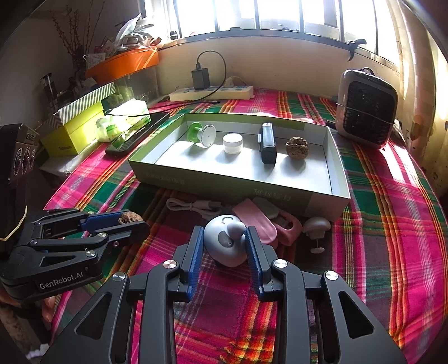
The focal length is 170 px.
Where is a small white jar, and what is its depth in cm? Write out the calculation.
Location: (232, 142)
Edges: (223, 144), (242, 144)
Size in the image = 242 - 223 = 19 px
True size ≈ 2.6 cm
Distance = focal length · true size / size in the image = 170 · 2.6 / 19 = 23.3 cm
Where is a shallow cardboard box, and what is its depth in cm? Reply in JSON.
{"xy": [179, 179], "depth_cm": 17.3}
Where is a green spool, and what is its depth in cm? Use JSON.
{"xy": [202, 134], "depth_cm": 22.7}
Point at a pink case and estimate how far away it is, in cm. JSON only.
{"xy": [260, 224], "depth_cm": 12.7}
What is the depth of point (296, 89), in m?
0.458
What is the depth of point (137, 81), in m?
0.445
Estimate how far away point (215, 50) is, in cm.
43.7
